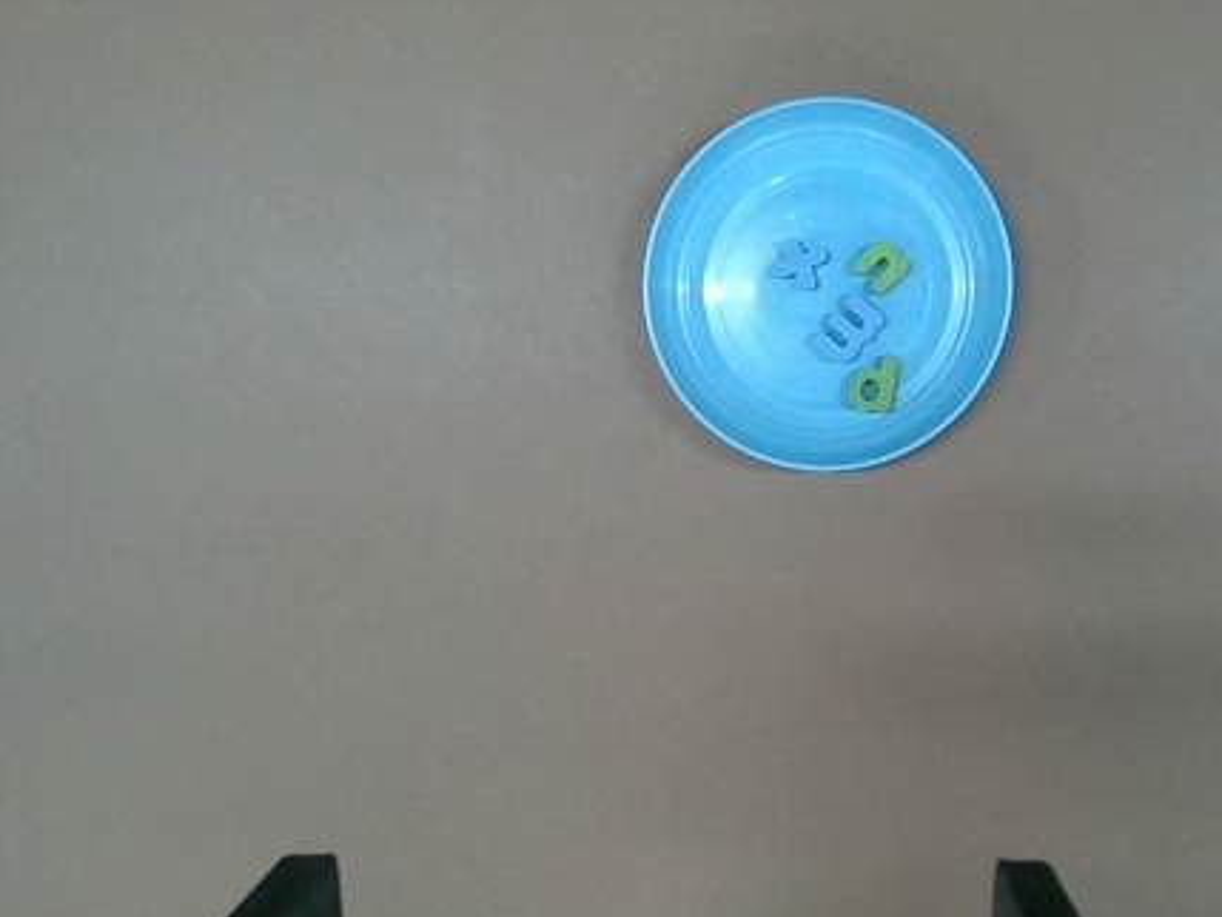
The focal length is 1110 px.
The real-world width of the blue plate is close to 19.9cm.
